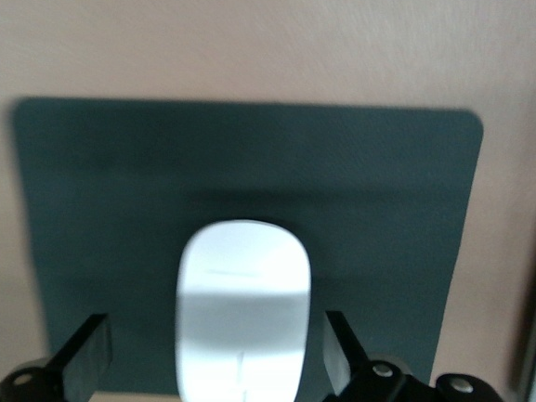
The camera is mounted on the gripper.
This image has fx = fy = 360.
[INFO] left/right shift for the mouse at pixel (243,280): 1 centimetre to the right
